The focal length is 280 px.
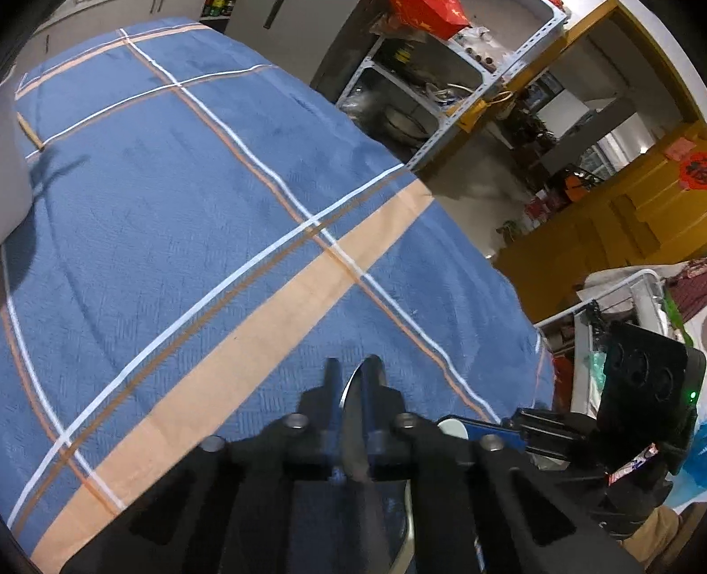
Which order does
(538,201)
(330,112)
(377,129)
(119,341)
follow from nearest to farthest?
(119,341) → (330,112) → (377,129) → (538,201)

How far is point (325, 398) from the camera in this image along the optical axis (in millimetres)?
91

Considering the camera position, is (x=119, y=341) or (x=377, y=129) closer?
(x=119, y=341)

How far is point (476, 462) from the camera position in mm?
61

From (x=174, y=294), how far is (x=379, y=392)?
10.3 centimetres

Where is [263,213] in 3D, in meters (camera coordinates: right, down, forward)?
(-0.053, -0.044, 0.153)

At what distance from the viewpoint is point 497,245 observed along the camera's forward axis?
79.10 inches

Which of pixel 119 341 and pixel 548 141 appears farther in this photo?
pixel 548 141

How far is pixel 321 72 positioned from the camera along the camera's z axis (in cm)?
105.7

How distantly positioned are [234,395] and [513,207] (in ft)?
10.887

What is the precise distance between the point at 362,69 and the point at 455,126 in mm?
599

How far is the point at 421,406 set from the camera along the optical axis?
150mm

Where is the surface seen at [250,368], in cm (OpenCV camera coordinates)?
(-4.7, 3.7, 11.6)

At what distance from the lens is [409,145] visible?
1435 millimetres

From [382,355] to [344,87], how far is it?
1.649 m

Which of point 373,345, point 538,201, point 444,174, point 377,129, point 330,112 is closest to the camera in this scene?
point 373,345

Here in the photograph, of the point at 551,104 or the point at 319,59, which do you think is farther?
the point at 551,104

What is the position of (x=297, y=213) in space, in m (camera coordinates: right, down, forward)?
(-0.035, -0.046, 0.165)

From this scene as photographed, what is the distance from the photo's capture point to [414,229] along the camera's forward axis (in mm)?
211

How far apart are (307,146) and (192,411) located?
0.197 m

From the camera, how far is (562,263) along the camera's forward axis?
1.292 m

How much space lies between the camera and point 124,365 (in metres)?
0.086

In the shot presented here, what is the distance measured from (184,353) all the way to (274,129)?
178mm
